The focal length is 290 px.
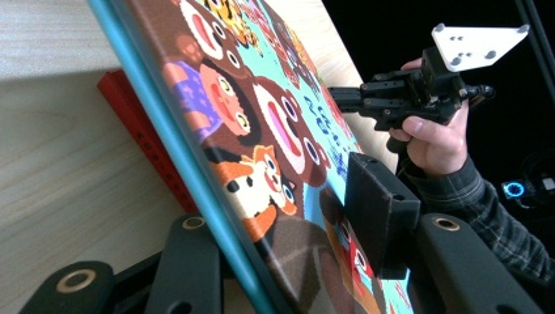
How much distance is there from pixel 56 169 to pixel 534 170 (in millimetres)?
1411

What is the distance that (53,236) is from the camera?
0.101 m

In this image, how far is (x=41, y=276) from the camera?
0.095 meters

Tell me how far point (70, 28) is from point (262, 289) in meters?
0.145

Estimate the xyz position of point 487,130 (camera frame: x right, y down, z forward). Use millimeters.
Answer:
(798, -102, 1070)

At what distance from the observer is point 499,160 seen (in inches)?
43.19

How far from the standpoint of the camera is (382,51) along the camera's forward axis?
43.83 inches

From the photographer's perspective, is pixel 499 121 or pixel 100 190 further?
pixel 499 121

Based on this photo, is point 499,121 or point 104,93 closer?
point 104,93

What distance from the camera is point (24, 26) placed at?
0.116 meters

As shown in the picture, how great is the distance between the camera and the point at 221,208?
6.1cm

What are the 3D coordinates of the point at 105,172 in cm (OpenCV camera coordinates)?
(-7.4, 0.6, 12.2)

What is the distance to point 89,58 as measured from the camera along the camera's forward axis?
0.133 m

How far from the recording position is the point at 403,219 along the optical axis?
0.075 metres

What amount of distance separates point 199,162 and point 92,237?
0.080 metres

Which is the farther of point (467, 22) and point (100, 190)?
point (467, 22)

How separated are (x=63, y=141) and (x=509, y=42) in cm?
32.5
